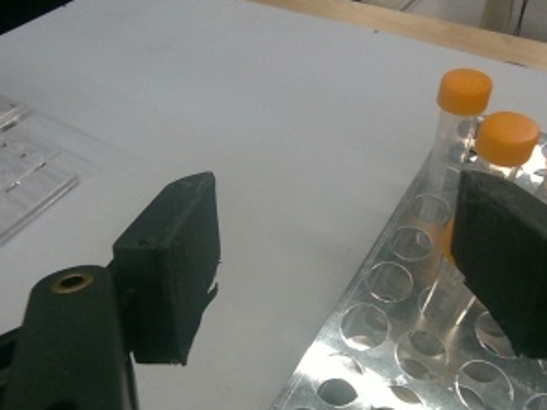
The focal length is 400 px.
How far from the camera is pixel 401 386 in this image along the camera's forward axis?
141mm

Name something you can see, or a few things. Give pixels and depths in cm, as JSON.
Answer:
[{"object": "metal rack", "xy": [397, 353], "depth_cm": 14.8}]

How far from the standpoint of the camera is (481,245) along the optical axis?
0.086 m

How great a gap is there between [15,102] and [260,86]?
0.203 m

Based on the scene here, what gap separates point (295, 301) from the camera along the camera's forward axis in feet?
0.807

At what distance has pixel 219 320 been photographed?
0.802 feet

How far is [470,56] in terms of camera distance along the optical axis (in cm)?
40.2

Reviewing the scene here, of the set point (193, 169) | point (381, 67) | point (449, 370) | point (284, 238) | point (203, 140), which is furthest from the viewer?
point (381, 67)

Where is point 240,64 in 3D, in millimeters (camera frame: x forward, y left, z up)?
(430, 34, 149)

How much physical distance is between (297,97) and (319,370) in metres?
0.285

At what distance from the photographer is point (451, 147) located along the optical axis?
0.594 ft

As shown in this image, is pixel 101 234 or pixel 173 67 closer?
pixel 101 234

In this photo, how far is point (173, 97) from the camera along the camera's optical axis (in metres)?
0.400

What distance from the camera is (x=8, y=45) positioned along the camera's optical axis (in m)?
0.501

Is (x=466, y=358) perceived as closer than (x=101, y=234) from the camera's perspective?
Yes

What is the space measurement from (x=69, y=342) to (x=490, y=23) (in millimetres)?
1768

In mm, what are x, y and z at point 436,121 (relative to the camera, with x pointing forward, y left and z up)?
(340, -143, 73)

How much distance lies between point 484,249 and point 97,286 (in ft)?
0.253
